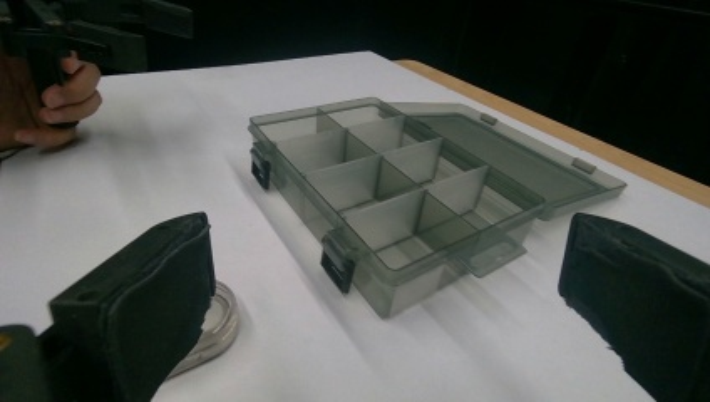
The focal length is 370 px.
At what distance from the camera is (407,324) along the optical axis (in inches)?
8.01

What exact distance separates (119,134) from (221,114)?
0.099 metres

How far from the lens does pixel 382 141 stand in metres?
0.329

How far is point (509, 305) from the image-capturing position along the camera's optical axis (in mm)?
220

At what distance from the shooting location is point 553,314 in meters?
0.217

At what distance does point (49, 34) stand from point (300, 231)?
7.59 inches

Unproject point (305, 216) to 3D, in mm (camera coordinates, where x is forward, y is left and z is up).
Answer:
(255, 34, -11)

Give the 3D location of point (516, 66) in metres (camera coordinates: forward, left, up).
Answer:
(1.290, -0.577, 0.479)

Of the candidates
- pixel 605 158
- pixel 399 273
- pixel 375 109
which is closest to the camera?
pixel 399 273

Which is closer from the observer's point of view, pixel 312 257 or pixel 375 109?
pixel 312 257

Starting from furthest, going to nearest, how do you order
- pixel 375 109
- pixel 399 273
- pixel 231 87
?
pixel 231 87 > pixel 375 109 > pixel 399 273

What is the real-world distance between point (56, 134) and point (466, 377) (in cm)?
36.1

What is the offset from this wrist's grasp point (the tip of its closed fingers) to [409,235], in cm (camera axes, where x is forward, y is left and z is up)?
(14.3, -3.0, -1.8)

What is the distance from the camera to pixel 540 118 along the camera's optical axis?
0.500 metres

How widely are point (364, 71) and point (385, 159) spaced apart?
0.333 m

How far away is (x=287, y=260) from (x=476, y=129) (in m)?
0.270

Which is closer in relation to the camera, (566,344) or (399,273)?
(399,273)

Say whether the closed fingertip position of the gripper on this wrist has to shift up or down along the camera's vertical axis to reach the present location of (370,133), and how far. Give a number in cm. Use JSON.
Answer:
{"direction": "up", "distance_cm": 6.5}

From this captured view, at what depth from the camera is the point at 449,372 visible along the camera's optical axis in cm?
18.3

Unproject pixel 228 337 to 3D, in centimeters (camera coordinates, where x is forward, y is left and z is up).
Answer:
(17.9, 6.2, -6.8)

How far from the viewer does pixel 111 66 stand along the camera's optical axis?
234 mm

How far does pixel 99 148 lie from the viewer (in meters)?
0.321

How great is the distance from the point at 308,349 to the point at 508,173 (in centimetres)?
24.0

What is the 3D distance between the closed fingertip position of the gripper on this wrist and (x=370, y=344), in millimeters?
105

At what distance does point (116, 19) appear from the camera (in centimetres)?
29.0

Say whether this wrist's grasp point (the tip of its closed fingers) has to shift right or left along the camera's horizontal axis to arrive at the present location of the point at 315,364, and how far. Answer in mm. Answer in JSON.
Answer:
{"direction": "left", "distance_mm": 28}

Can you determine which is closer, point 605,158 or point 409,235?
point 409,235
